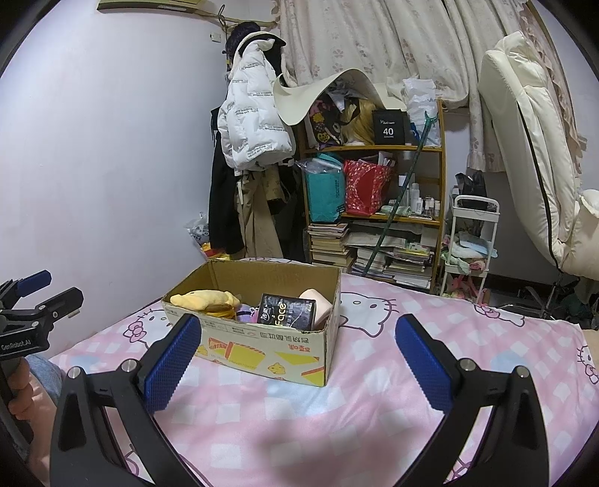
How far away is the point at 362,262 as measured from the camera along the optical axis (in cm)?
113.8

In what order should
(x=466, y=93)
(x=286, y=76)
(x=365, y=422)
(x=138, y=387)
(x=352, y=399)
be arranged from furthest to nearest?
(x=286, y=76)
(x=466, y=93)
(x=352, y=399)
(x=365, y=422)
(x=138, y=387)

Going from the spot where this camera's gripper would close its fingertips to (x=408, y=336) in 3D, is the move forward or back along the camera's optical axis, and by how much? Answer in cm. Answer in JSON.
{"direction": "back", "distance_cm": 3.8}

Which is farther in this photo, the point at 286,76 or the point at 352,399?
the point at 286,76

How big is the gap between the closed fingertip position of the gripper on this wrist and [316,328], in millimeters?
213

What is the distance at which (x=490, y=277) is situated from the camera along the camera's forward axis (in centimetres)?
100.3

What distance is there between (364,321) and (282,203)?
1.00 metres

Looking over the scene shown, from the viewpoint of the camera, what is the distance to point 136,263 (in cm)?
104.3

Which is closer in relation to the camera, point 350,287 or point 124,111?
point 350,287

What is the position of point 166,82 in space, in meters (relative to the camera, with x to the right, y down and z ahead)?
(-0.769, -0.975, 0.926)

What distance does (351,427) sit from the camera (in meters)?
0.21

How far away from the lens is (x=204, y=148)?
1.25m

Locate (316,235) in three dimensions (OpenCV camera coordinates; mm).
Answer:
(94, -71, 1198)

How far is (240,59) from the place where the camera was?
0.89 meters

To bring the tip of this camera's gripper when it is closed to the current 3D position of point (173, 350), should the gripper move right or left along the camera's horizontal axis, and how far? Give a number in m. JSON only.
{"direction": "left", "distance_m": 0.051}

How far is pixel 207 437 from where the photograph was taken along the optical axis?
20.0 cm

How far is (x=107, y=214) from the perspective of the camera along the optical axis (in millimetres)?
871

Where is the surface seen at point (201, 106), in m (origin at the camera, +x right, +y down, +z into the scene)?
(-0.606, -0.888, 1.159)

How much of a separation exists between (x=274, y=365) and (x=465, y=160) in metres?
1.24

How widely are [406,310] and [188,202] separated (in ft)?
4.14

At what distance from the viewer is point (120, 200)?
91.8 cm

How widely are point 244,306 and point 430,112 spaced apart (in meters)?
1.00

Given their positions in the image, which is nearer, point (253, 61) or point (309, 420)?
point (309, 420)

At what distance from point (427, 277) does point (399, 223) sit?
0.30m

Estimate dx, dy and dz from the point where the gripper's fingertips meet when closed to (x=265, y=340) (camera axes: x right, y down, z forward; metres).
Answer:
(-0.039, 0.070, 0.124)

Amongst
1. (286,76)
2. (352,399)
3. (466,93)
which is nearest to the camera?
(352,399)

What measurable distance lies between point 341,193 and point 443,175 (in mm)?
485
